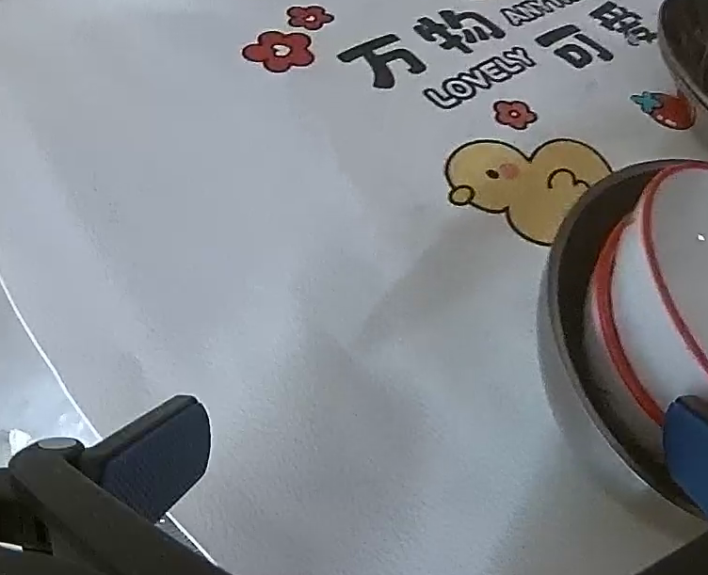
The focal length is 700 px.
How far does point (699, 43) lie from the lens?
309 mm

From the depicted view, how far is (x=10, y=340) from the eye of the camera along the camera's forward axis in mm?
486

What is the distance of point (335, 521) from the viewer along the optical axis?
0.611 feet

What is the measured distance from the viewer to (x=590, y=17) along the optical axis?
0.35 m

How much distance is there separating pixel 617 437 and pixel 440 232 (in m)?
0.12

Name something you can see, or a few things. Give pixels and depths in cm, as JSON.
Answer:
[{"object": "steel bowl", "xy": [575, 405], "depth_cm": 15.5}]

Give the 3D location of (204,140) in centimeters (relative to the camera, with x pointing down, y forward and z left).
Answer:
(-5.6, 26.8, 5.9)

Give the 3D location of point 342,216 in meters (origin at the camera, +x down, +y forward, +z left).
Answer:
(-0.025, 0.251, 0.004)

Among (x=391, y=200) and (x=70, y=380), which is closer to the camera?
(x=70, y=380)

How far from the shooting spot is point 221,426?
0.20m

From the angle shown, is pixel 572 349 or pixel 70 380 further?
pixel 70 380

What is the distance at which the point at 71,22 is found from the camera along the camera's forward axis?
30.6 centimetres

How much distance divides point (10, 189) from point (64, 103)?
0.162 feet

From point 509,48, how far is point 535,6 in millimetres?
50

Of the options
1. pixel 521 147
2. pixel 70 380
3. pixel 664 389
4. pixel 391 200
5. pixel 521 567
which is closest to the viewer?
pixel 664 389

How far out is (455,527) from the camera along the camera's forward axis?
0.613ft

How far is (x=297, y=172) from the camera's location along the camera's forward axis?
26.1cm
